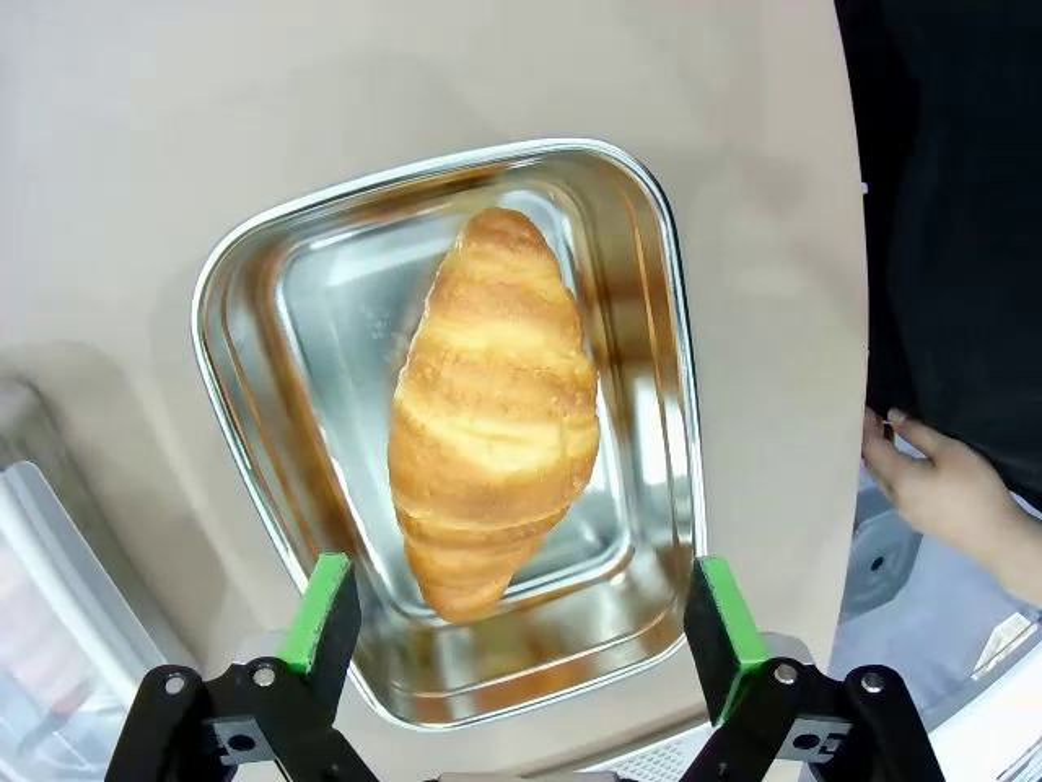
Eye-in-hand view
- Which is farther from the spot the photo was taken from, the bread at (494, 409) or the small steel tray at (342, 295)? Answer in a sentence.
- Of the bread at (494, 409) and the small steel tray at (342, 295), the more distant from the viewpoint is the small steel tray.
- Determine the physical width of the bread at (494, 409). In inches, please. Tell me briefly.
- The true width of the bread at (494, 409) is 2.5 inches.
